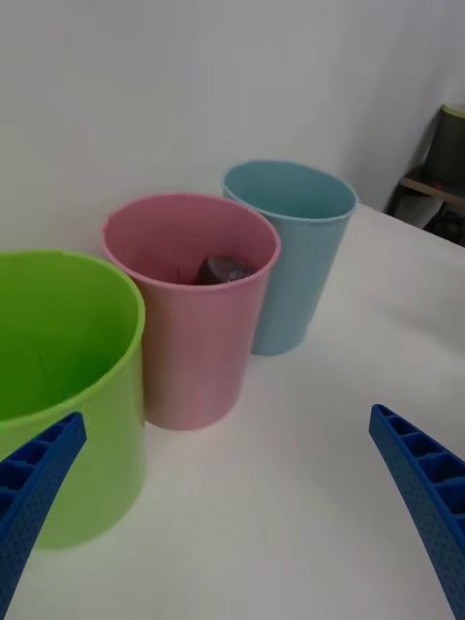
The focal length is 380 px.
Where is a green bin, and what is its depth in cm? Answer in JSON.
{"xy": [68, 387], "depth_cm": 39.7}
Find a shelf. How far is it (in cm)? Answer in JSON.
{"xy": [437, 185], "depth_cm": 143.4}
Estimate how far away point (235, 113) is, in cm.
57.0
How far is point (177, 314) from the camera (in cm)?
31.3
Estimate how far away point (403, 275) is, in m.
0.744
